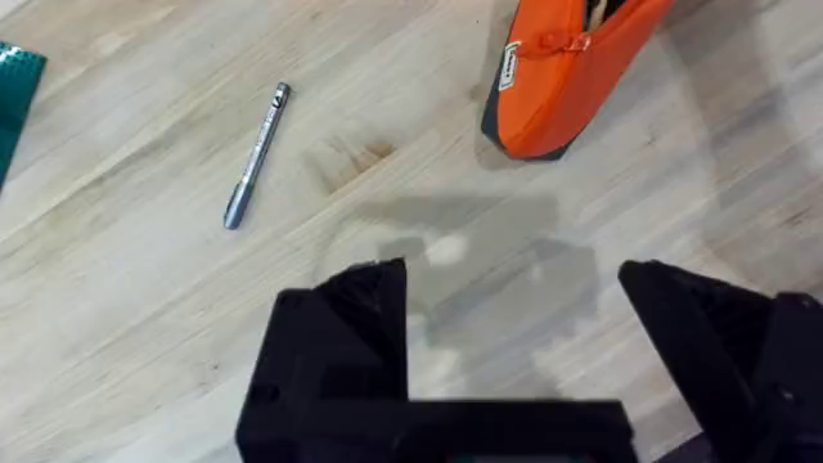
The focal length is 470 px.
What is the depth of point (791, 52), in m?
0.410
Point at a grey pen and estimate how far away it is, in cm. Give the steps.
Position in the image: (241, 194)
Edges: (228, 227), (284, 84)
Apparent size = √((284 - 228)² + (227 - 84)²) = 154 px
Physical size ≈ 14.1 cm
Depth = focal length × physical size / apparent size = 470 × 14.1 / 154 = 43.0 cm
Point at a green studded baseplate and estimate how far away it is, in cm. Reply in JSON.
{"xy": [21, 63], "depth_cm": 44.6}
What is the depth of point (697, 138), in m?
0.414
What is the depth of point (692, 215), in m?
0.414
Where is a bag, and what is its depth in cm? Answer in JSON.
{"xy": [575, 40], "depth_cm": 32.6}
